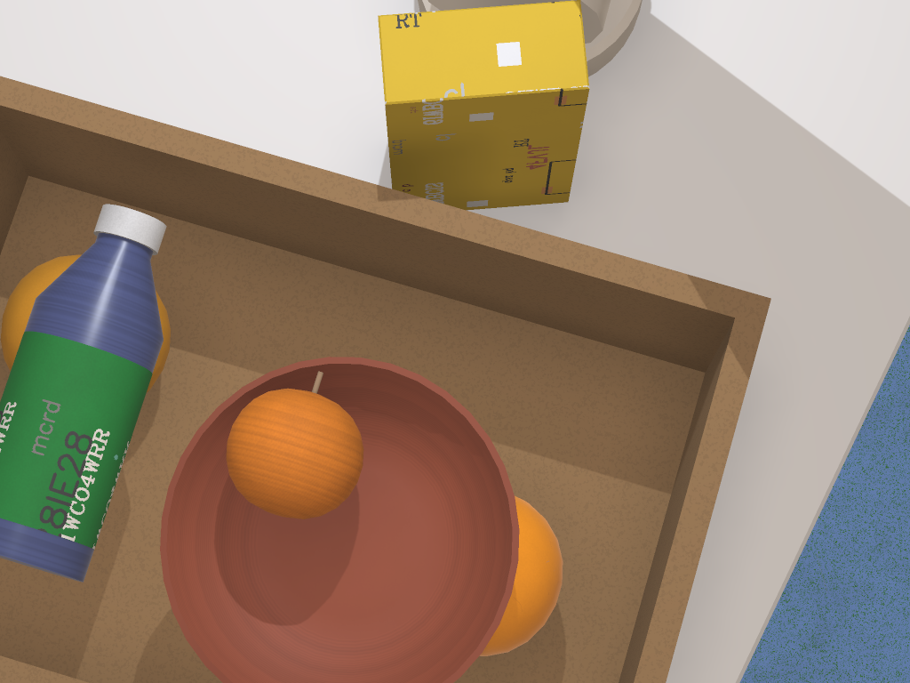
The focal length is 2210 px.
The bottle near [78, 396] is how far from the camera?
=> About 95.4 centimetres.
The spot at [14, 404] is how far from the camera?
=> About 95.9 centimetres.
The bowl near [356, 562] is how far from the camera?
=> About 99.4 centimetres.
